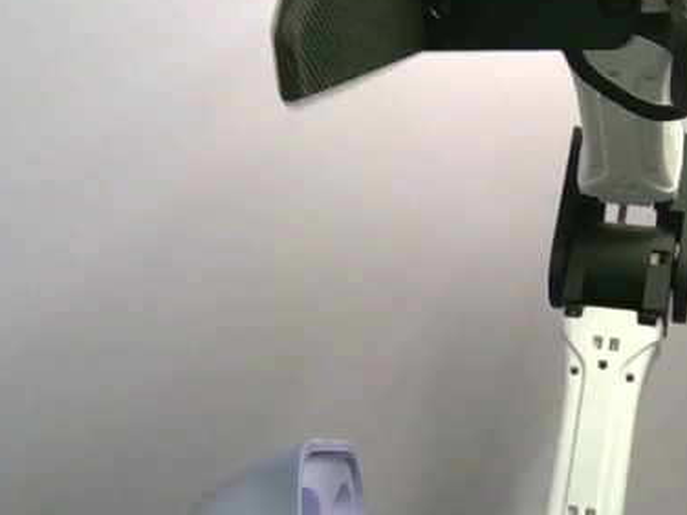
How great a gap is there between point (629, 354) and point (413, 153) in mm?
330

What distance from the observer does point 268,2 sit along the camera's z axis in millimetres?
729

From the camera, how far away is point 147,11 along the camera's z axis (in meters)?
0.743

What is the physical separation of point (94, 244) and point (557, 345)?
439mm

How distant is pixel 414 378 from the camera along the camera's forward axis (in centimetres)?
75.3

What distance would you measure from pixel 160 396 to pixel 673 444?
1.619 ft

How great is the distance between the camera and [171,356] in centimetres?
77.8

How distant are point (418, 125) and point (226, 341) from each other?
0.269 metres

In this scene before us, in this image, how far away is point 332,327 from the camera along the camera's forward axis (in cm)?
75.6

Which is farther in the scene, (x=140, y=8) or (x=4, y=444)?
(x=4, y=444)

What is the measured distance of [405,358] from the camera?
0.752 m

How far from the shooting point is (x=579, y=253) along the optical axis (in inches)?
19.05

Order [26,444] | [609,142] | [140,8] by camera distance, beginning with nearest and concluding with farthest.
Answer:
[609,142] < [140,8] < [26,444]

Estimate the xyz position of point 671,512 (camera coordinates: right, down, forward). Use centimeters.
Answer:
(32.3, 25.2, 74.1)

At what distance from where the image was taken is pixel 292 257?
2.472 feet

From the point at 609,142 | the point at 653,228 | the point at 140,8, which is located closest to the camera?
the point at 609,142

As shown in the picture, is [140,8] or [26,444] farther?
[26,444]

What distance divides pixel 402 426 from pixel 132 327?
0.877 feet

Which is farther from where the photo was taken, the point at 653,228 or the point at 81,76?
the point at 81,76

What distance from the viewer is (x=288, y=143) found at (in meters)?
0.742

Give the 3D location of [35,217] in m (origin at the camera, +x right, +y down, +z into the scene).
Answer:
(-0.275, -0.036, 0.778)

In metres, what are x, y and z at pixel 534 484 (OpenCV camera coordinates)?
(0.185, 0.221, 0.751)

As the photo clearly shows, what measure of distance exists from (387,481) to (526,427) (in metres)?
0.144
